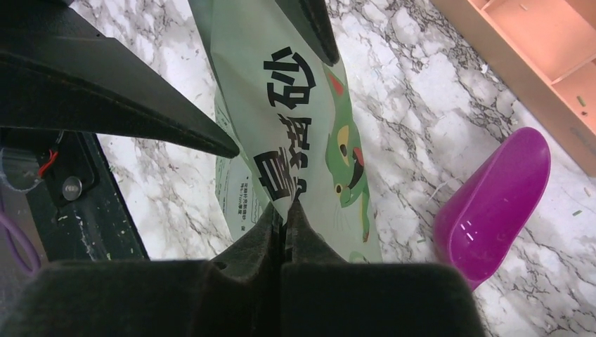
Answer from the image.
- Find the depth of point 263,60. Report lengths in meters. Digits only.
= 0.132
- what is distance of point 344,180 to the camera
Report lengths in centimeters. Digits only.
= 19.1
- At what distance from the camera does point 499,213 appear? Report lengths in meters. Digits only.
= 0.247
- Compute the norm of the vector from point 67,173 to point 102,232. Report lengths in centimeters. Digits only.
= 9.2
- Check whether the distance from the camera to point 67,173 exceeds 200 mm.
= Yes
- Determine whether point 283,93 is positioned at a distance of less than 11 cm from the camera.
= No
